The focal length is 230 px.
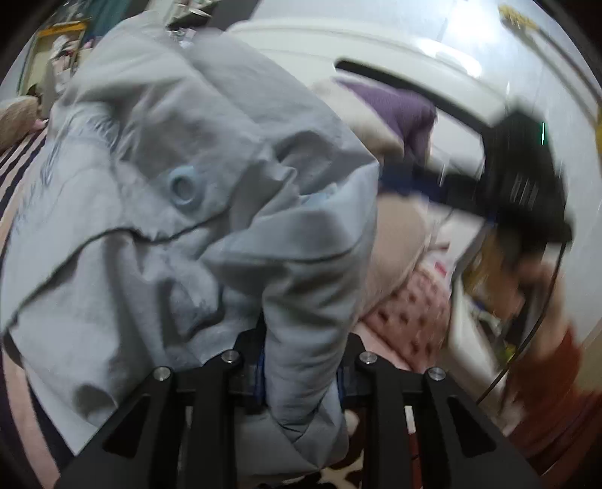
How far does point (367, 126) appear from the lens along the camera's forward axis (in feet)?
1.025

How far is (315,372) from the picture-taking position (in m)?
0.077

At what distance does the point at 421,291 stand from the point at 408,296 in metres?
0.047

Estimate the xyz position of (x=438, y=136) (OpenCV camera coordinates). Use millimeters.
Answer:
(374, -318, 481)

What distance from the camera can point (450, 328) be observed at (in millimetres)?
384

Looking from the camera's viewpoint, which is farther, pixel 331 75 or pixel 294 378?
pixel 331 75

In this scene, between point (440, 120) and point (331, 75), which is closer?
point (440, 120)

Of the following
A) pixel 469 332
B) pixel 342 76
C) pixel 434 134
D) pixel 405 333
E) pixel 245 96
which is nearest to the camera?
pixel 245 96

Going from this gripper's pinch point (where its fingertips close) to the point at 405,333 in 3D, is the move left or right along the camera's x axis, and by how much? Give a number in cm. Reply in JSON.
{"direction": "right", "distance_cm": 14.9}

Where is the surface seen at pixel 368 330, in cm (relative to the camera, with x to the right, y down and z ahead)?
(9.0, 9.9, 28.3)

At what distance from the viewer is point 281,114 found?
111mm

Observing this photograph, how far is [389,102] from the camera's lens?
0.349 m

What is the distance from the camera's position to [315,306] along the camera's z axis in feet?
0.256

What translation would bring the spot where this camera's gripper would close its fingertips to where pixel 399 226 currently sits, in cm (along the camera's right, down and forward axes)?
(16.6, -8.1, 22.7)

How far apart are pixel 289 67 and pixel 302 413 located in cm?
96.4

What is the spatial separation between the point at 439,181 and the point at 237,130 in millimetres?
135

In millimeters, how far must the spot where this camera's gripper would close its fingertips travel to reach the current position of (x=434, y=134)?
623

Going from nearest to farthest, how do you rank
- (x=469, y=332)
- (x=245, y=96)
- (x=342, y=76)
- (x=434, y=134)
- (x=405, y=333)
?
(x=245, y=96) → (x=405, y=333) → (x=469, y=332) → (x=434, y=134) → (x=342, y=76)

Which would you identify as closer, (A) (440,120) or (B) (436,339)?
(B) (436,339)

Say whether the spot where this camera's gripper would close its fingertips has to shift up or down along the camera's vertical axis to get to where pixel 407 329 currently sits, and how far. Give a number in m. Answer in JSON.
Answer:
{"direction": "down", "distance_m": 0.074}

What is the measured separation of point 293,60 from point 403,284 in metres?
0.860

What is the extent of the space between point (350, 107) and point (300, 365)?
39.9cm

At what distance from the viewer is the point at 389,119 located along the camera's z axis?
338 mm

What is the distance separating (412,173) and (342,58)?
0.721 metres

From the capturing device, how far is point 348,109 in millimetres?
329

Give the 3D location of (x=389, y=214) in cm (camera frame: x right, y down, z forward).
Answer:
(15.2, -6.6, 36.4)

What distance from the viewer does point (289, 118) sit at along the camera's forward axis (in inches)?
4.38
